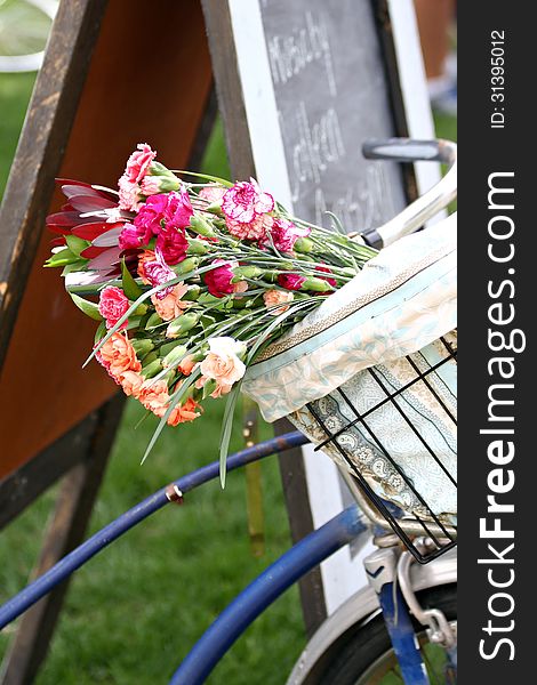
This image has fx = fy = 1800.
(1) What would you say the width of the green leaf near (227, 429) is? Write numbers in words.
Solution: One centimetre.
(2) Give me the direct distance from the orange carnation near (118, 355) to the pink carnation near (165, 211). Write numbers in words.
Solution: Seventeen centimetres.
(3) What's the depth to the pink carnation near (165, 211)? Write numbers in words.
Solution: One hundred ninety-five centimetres.
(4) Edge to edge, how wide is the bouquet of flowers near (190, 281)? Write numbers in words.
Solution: Thirty-two centimetres.
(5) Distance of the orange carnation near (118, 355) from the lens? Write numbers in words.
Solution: One hundred ninety-six centimetres.
